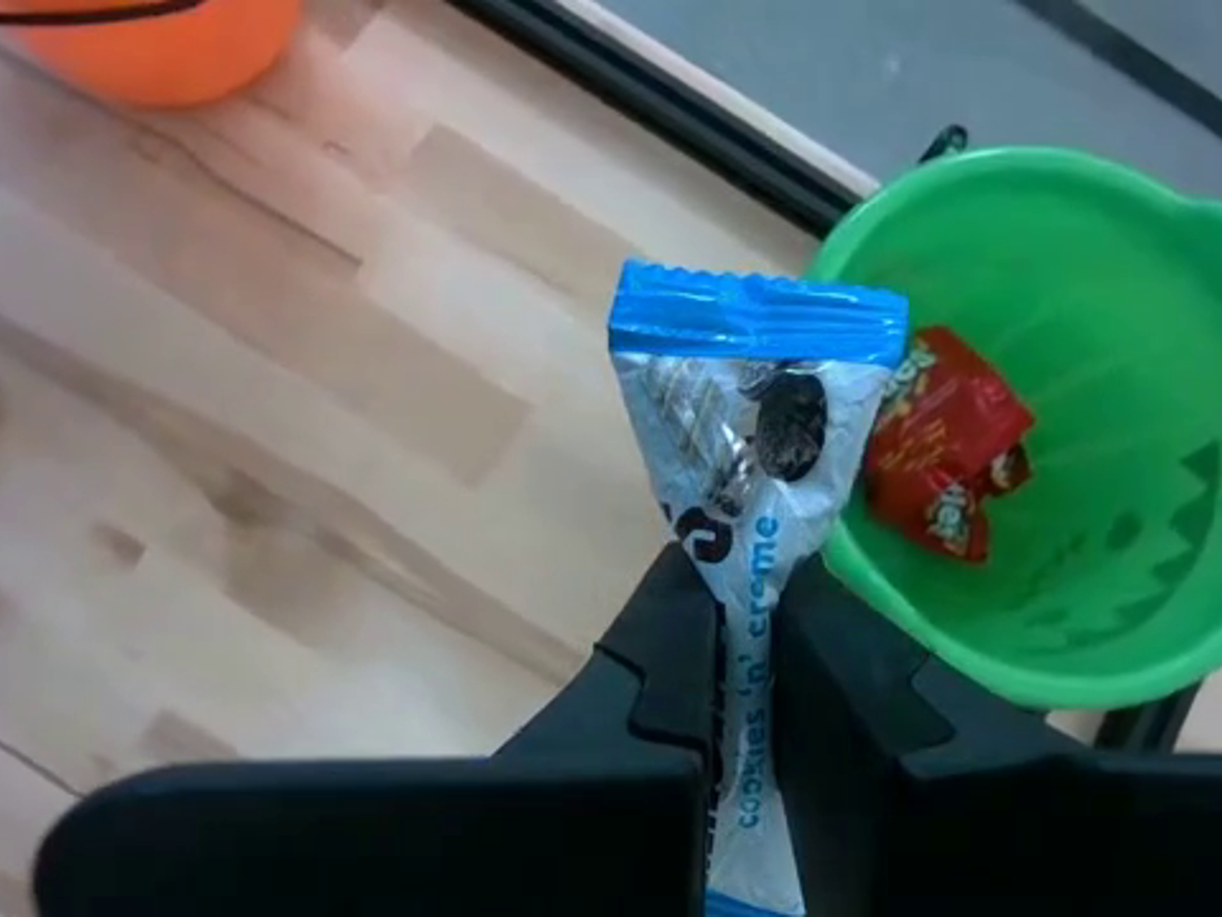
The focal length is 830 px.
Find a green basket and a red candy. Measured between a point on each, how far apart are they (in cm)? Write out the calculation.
Green basket: pixel (1093, 419), depth ≈ 31.6 cm
Red candy: pixel (945, 447), depth ≈ 32.2 cm
Difference across the image ≈ 5.6 cm
Depth difference = 32.2 - 31.6 = 0.6 cm
Straight-line distance = √(difference across the image² + depth difference²) = √(5.6² + 0.6²) = 5.6 cm
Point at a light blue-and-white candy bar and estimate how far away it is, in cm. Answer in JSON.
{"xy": [747, 419], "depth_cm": 9.1}
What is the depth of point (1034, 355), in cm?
32.7
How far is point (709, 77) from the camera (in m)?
0.383
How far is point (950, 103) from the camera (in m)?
1.383
